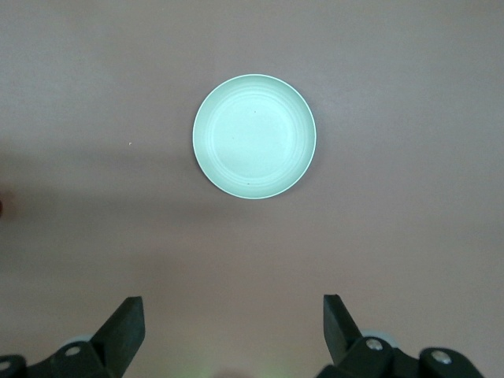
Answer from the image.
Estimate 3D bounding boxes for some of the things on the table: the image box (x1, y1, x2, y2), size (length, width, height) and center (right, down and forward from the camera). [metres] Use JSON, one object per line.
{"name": "mint green plate", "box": [193, 74, 316, 199], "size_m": [0.224, 0.222, 0.017], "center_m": [0.006, -0.096, 0.578]}

